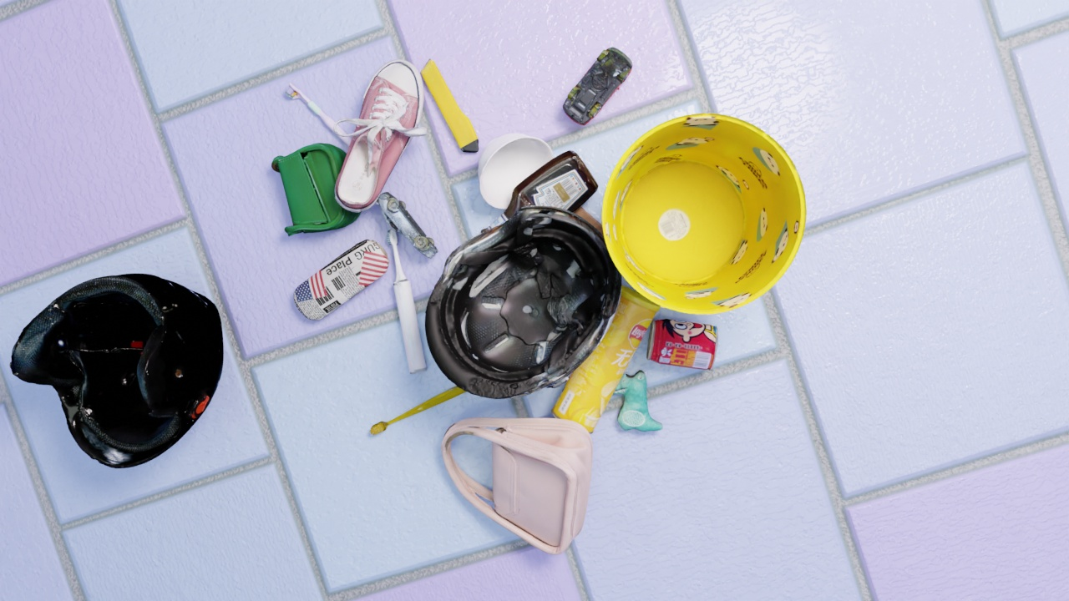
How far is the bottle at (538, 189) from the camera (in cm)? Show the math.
Edges: (485, 229), (599, 229)
Actual size ≈ 16.3 cm
Size in pixels = 599 − 485 = 114 px
Focal length ≈ 770 px
Distance from the camera = focal length × actual size ÷ size in pixels = 770 × 16.3 ÷ 114 = 110.1 cm
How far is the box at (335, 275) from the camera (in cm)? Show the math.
Edges: (298, 310), (384, 249)
Actual size ≈ 16.0 cm
Size in pixels = √((384 − 298)² + (310 − 249)²) = 105 px
Distance from the camera = focal length × actual size ÷ size in pixels = 770 × 16.0 ÷ 105 = 117.3 cm
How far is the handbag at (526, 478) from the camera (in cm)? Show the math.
Edges: (441, 453), (592, 453)
Actual size ≈ 22.0 cm
Size in pixels = 592 − 441 = 151 px
Distance from the camera = focal length × actual size ÷ size in pixels = 770 × 22.0 ÷ 151 = 112.2 cm
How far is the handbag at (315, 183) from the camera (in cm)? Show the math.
Edges: (305, 146), (324, 231)
Actual size ≈ 13.0 cm
Size in pixels = √((324 − 305)² + (231 − 146)²) = 87 px
Distance from the camera = focal length × actual size ÷ size in pixels = 770 × 13.0 ÷ 87 = 115.1 cm
